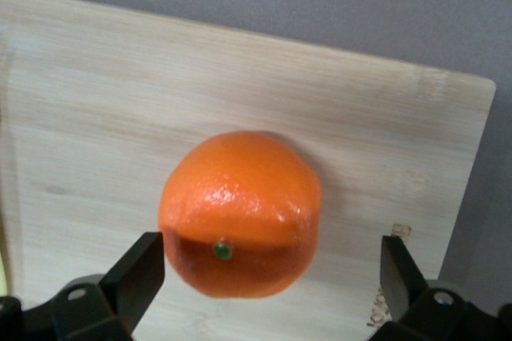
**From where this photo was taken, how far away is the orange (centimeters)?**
About 14.9 centimetres.

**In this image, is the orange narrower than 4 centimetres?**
No

